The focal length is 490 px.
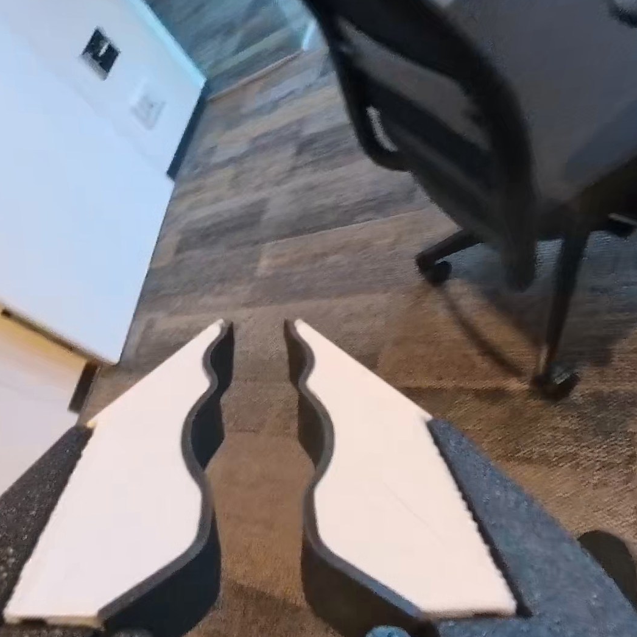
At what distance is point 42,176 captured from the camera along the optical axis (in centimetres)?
166.5

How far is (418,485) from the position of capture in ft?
0.267

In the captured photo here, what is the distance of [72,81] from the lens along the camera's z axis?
1.856 m

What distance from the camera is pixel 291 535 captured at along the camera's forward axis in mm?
1060

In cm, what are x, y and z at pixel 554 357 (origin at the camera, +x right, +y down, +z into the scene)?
(43.7, 8.7, 99.1)

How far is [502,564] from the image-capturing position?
2.73 inches

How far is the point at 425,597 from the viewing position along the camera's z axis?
6.3 centimetres

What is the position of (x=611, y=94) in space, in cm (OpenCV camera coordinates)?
(33.4, -25.2, 66.0)

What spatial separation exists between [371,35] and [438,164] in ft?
0.663

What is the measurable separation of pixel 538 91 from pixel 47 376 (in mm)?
1656

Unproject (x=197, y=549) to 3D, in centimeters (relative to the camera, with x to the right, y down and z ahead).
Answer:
(-1.8, 3.4, 6.5)

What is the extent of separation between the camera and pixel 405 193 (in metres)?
1.435

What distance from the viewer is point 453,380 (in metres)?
1.069

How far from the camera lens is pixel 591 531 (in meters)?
0.811
